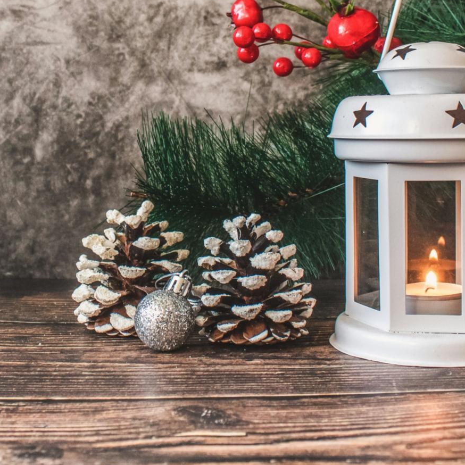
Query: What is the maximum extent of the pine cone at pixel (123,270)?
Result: 7.4 centimeters
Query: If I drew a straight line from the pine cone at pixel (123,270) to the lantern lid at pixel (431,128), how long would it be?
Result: 17.3 centimeters
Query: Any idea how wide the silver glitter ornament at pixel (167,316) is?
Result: 2.9 centimeters
